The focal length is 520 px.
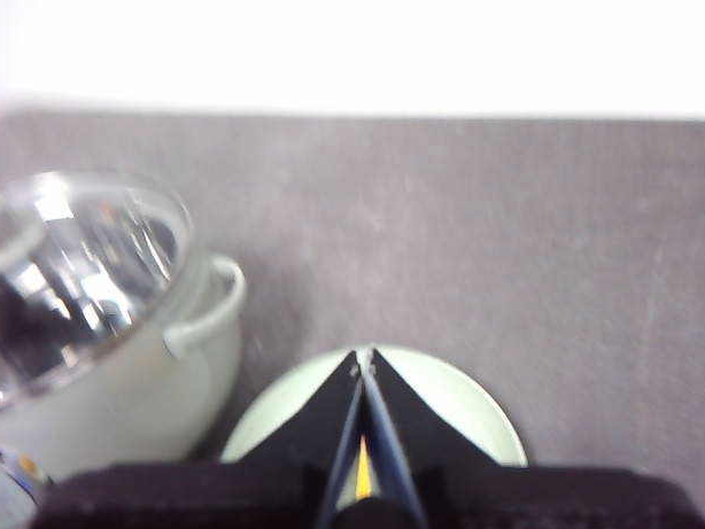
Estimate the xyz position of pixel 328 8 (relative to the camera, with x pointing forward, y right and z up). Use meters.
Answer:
(0.720, -0.032, 0.355)

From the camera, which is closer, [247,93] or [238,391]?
[238,391]

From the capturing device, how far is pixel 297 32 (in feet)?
2.483

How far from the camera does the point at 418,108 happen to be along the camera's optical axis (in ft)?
2.540

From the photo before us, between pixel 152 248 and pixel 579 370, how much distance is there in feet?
1.164

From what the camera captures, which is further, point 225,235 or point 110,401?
point 225,235

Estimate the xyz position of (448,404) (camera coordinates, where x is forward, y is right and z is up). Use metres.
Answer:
(0.382, 0.071, -0.104)

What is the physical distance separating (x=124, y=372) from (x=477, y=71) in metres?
0.603

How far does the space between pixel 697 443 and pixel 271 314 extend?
0.353 meters

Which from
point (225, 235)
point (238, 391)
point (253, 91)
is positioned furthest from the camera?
point (253, 91)

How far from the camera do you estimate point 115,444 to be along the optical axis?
316mm

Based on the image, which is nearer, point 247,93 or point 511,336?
point 511,336

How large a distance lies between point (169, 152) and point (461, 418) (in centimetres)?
62.8

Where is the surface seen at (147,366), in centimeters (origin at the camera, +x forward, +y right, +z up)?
(31.8, -12.4, -6.2)

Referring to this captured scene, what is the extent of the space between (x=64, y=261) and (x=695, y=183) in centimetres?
63.3

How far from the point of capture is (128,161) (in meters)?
0.798

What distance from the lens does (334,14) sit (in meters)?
0.722

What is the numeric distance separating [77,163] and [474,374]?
704 mm

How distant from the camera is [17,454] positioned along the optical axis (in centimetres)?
28.3

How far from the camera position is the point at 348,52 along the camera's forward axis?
0.751 meters

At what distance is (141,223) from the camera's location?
0.423 meters

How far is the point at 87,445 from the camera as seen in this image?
304 millimetres

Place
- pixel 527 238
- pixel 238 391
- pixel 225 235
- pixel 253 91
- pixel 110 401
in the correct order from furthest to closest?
pixel 253 91 > pixel 225 235 > pixel 527 238 > pixel 238 391 > pixel 110 401
